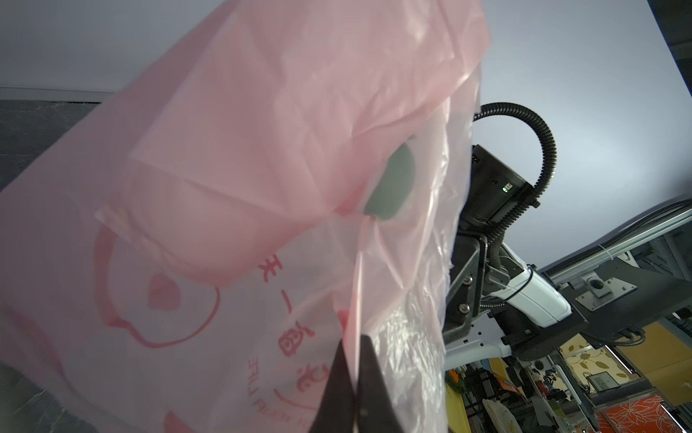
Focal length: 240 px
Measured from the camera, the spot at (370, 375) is 2.7 inches away.
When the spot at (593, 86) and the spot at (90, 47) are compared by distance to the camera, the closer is the spot at (90, 47).
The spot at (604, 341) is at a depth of 21.3 inches.
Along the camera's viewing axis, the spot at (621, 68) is 20.8 inches out.
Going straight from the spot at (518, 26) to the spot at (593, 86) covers 8.7 inches.
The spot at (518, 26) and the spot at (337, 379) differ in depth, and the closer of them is the spot at (337, 379).
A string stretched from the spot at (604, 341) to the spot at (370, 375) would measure 30.2 inches.
